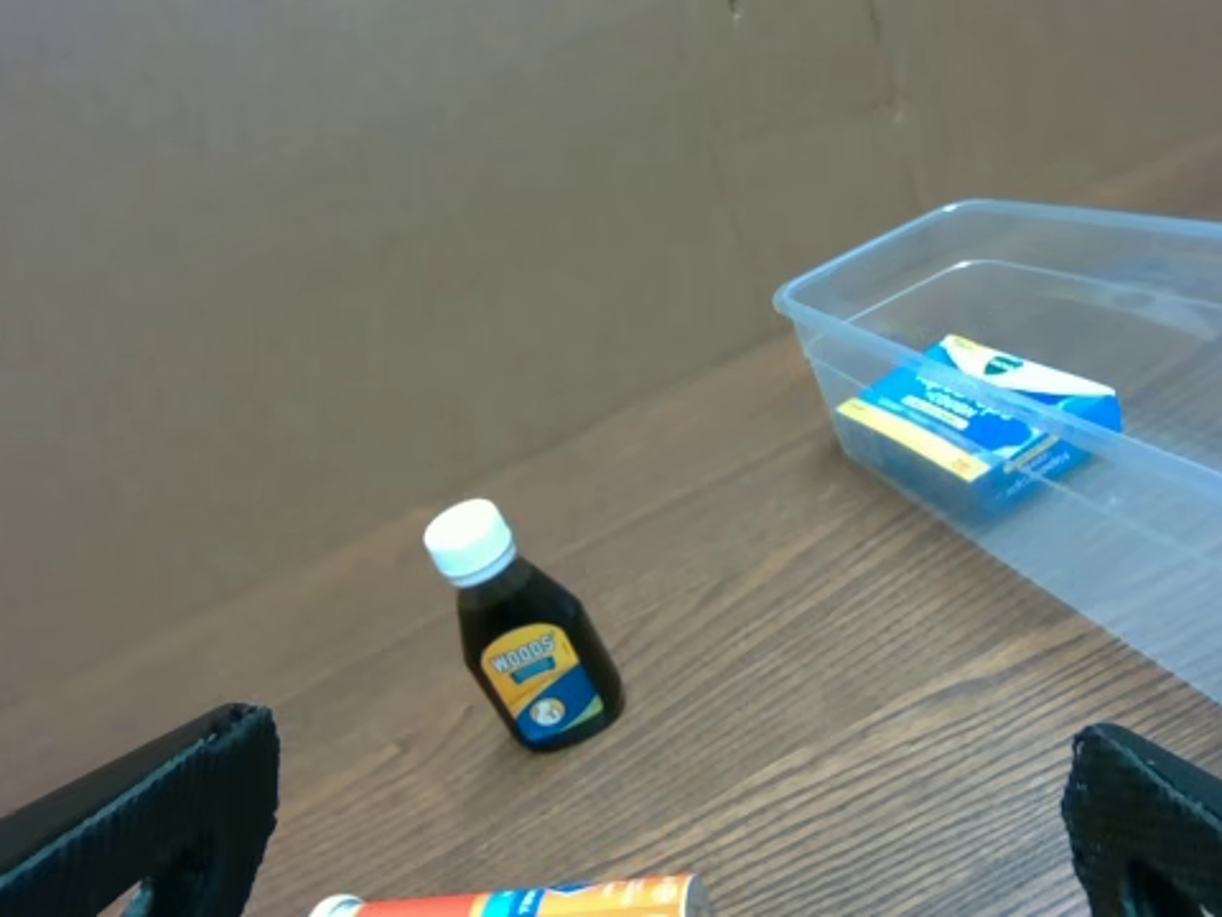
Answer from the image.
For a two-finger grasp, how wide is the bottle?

It's about 4.8 centimetres across.

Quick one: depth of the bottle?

I'd estimate 32.6 centimetres.

